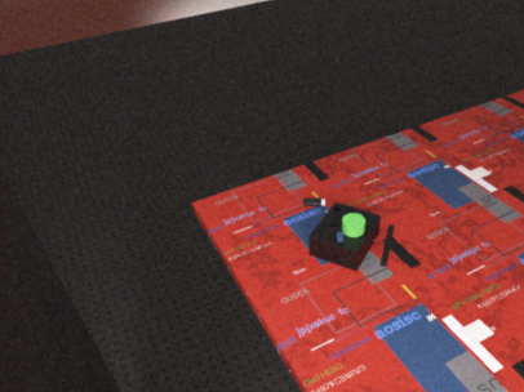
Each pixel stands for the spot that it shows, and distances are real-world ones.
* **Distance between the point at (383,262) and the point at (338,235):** 3.9 inches
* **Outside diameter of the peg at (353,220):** 1.6 inches
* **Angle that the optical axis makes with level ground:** 37 deg
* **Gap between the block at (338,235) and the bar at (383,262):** 0.6 inches
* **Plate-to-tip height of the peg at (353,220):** 0.9 inches
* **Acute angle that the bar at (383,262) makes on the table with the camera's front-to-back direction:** 23 deg
